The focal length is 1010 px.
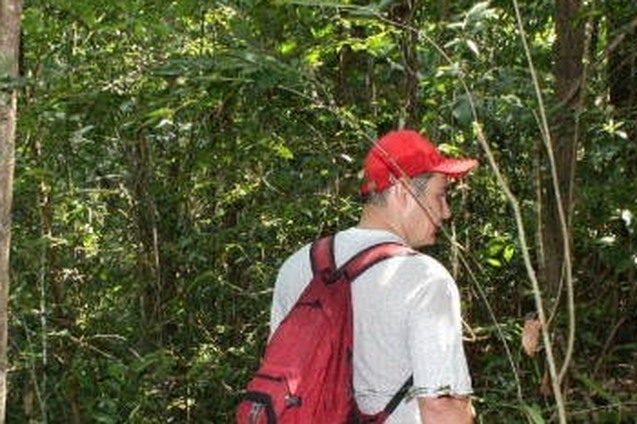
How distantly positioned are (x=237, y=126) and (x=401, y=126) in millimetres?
782

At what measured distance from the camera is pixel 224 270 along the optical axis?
17.5 feet

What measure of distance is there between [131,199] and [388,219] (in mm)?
1753

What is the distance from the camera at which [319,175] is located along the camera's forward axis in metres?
4.90

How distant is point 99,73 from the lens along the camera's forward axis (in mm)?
3845

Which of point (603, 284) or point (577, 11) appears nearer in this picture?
point (577, 11)

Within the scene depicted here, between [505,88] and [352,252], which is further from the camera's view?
[505,88]

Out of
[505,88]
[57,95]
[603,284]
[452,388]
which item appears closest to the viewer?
[452,388]

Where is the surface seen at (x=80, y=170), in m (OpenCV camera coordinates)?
(-1.14, -0.20, 4.83)

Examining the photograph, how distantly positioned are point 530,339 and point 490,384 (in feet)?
8.59

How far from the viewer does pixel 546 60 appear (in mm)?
5964

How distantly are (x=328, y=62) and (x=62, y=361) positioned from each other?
208 centimetres

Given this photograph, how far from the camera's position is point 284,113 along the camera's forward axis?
4.77 m

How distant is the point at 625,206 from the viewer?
5635 millimetres

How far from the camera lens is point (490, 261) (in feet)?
15.2

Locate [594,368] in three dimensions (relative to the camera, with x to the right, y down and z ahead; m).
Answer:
(1.52, 0.87, 5.59)

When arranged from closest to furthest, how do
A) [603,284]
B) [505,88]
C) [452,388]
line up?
1. [452,388]
2. [505,88]
3. [603,284]

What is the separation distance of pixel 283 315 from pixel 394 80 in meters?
2.22

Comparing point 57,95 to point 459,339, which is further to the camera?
point 57,95

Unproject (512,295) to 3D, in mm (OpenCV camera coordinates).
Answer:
(1102, 478, 5753)

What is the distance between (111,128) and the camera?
4278 mm

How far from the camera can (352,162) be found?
4586mm

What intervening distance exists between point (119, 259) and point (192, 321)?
55cm
